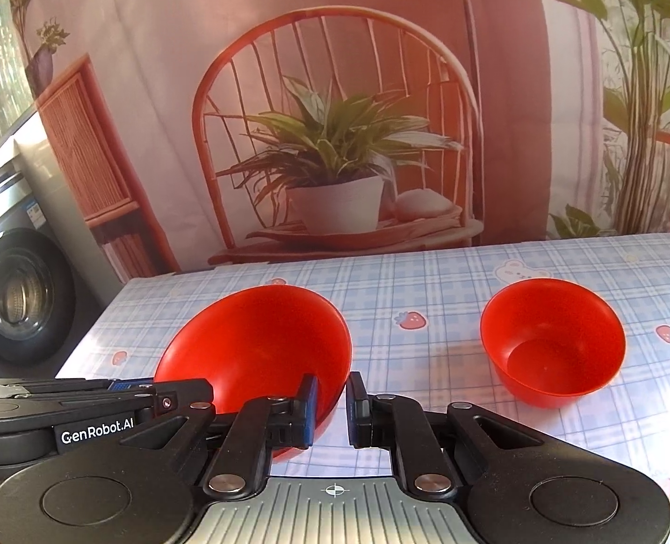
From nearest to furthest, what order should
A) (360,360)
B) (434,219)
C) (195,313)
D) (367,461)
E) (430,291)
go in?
(367,461) < (360,360) < (430,291) < (195,313) < (434,219)

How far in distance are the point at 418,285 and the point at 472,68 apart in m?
0.291

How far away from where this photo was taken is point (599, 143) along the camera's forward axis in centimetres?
38.7

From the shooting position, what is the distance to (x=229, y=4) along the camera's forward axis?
34.9 centimetres

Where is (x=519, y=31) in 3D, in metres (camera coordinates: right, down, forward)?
(0.233, -0.313, 0.325)

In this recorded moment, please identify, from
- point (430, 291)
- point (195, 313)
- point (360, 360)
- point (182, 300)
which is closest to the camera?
point (360, 360)

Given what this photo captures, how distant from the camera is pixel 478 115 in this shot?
411 mm

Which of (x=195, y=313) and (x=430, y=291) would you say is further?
(x=195, y=313)

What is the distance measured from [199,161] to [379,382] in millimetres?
420

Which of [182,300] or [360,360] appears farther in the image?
[182,300]

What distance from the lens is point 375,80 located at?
402 millimetres

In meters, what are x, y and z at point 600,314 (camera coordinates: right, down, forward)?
(0.209, 0.029, 0.218)

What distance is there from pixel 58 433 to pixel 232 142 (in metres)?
0.465

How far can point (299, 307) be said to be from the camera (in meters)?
0.189

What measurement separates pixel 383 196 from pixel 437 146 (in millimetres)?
108

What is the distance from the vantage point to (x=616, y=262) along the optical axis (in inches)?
12.52

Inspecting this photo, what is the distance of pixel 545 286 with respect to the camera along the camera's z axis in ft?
0.837

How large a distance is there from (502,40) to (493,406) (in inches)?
16.64

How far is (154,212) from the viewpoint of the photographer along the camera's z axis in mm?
558

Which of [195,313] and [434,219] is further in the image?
[434,219]

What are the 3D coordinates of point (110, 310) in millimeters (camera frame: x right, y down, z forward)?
(-367, 56, 490)

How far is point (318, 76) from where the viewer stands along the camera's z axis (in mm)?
407

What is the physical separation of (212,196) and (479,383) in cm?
46.8
